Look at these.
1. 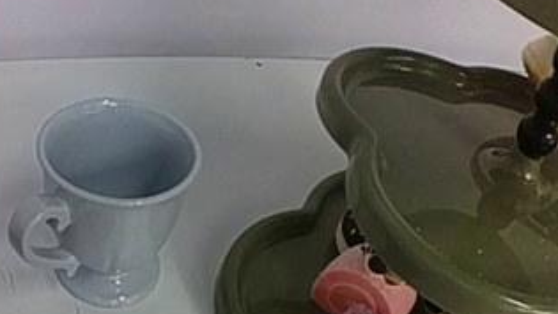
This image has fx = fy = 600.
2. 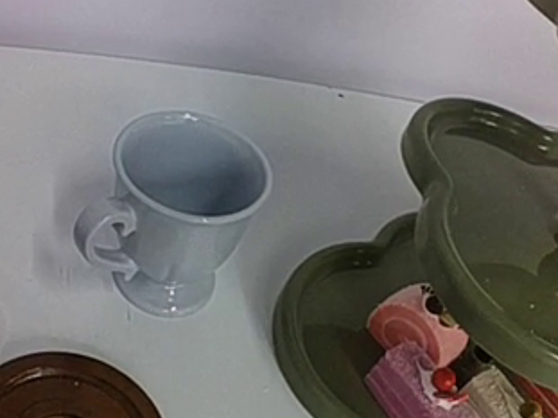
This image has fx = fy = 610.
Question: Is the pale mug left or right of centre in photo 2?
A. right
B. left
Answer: B.

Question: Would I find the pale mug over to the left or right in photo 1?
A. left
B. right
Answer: A.

